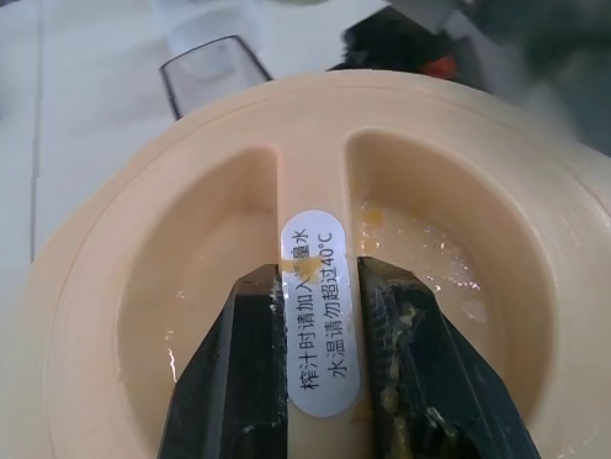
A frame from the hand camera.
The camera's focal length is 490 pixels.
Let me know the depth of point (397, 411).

66 millimeters

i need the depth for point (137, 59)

401 millimeters

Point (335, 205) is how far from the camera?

100 millimeters

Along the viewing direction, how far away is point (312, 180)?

104 millimeters

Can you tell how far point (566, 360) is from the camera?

88 millimeters

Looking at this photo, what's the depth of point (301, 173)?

106 millimeters

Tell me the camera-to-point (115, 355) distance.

99 millimeters

